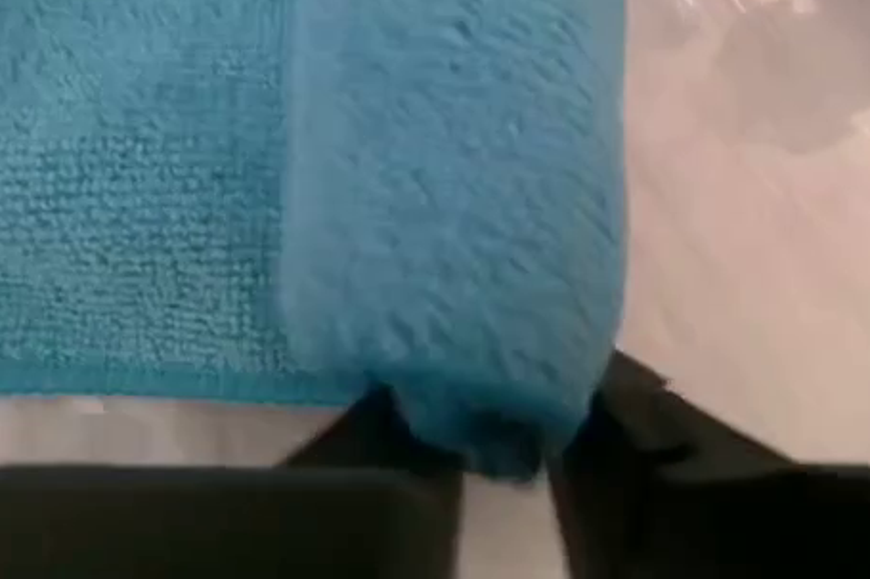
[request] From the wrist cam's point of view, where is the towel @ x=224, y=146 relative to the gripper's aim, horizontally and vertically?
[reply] 47 mm left and 35 mm up.
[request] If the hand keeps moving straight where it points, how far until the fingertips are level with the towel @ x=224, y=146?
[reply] 5 mm.
